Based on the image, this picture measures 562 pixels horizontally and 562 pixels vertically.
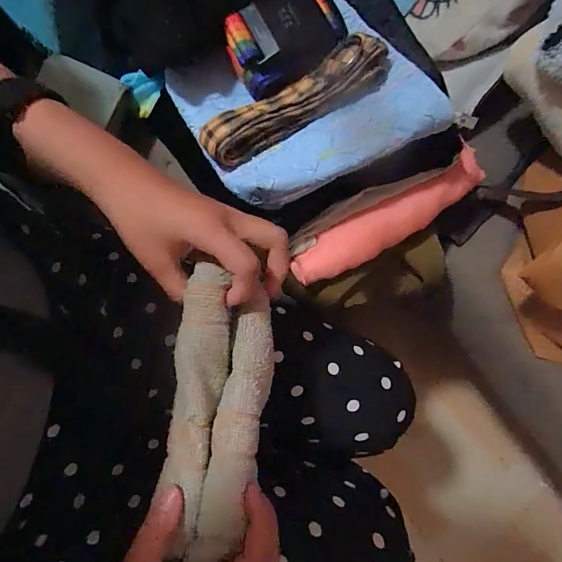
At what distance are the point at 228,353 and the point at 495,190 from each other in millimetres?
382

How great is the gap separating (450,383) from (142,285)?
65.1 centimetres

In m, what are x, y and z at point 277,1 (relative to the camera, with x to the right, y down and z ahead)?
(-0.003, -0.254, 0.352)

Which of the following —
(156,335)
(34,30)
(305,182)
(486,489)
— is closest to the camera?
(305,182)

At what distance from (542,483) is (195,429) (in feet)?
2.830

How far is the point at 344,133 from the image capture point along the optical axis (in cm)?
32.4

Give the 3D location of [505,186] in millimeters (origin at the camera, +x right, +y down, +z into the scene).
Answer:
(262, -110, 452)

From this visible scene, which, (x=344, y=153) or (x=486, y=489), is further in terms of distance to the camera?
(x=486, y=489)

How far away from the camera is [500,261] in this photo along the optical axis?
457 millimetres

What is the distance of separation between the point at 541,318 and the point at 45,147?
466 mm

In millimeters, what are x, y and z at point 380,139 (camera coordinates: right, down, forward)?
(83, -118, 322)

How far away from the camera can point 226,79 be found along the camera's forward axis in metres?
0.400

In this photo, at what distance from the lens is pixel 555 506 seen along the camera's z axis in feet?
2.570

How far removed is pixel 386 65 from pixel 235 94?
0.147 meters

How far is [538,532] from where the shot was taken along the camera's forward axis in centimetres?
78.2

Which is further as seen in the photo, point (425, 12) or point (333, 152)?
point (425, 12)

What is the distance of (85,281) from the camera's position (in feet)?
1.082

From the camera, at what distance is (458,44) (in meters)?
0.416

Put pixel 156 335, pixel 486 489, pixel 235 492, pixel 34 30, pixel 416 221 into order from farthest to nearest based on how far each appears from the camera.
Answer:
1. pixel 486 489
2. pixel 34 30
3. pixel 416 221
4. pixel 156 335
5. pixel 235 492

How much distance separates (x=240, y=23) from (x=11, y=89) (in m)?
0.198

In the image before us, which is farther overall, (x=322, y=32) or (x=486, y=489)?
(x=486, y=489)

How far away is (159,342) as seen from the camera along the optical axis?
346 mm

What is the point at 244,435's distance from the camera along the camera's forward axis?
0.229 m
